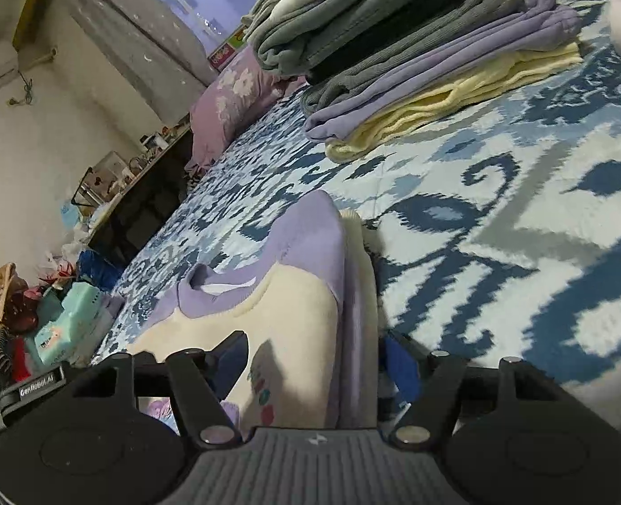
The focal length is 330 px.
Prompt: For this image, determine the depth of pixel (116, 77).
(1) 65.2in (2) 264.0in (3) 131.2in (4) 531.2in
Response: 1

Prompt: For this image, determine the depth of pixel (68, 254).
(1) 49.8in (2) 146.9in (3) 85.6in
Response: 1

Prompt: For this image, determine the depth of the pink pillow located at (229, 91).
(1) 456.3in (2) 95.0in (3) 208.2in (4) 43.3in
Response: 4

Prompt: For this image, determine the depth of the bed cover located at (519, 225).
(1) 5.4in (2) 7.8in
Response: 1

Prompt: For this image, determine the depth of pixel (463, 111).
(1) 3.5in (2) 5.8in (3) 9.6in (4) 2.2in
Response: 3

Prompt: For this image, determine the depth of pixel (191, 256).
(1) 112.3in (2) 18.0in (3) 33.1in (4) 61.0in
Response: 2

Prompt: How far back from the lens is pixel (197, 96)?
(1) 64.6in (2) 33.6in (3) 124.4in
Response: 1

